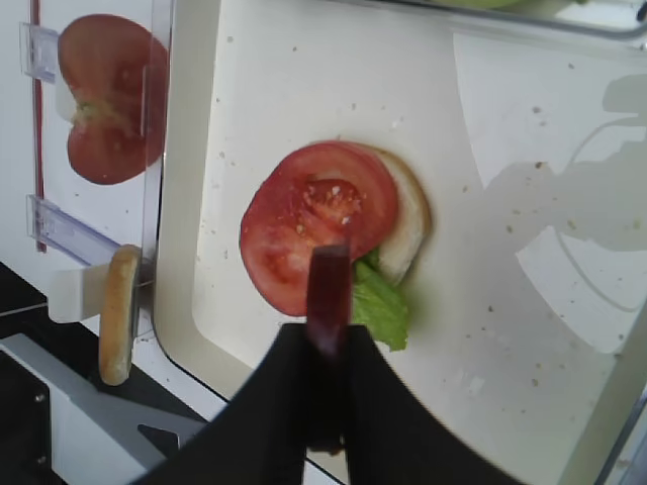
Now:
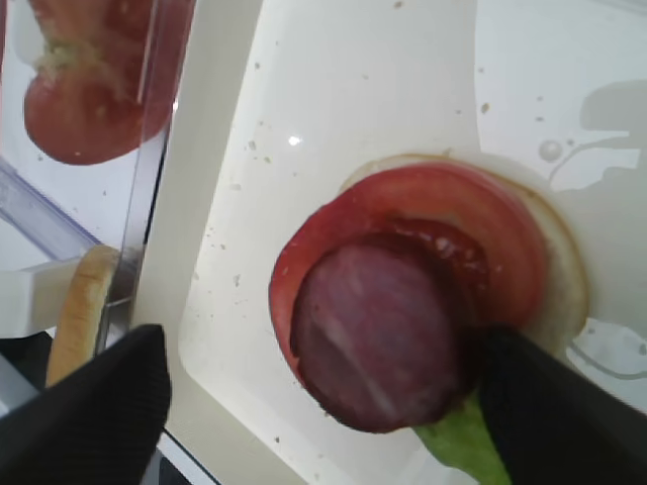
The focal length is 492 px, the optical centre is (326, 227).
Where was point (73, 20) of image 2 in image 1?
[93, 88]
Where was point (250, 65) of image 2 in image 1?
[213, 100]
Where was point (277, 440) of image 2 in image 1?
hidden
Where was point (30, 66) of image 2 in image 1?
[69, 121]
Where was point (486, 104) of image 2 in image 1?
[355, 102]
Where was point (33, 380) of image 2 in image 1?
[87, 376]
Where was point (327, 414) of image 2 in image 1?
hidden
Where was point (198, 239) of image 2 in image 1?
[196, 230]
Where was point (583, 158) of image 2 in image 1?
[411, 125]
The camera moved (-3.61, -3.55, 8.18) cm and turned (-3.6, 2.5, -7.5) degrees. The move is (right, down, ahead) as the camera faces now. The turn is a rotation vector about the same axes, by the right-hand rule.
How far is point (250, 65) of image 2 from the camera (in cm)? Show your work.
In image 1: (213, 100)
Lens distortion: small
Corrected for the turn = (213, 100) rotated by (3.6, -2.5, 7.5) degrees = (208, 49)
Shift in x = 208 - 250 = -42 px
Pixels from centre = 208 - 326 = -118 px
Depth = (focal length * move right - pixels from centre * move ahead) / shift = (492 * (-3.61) - (-118) * 8.18) / (-42) = (-1776.12 - (-965.24)) / (-42) = -810.88 / (-42) = 19.3 cm
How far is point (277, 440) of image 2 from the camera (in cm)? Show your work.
In image 1: hidden, so can't triangulate
Estimated depth: about 22.8 cm
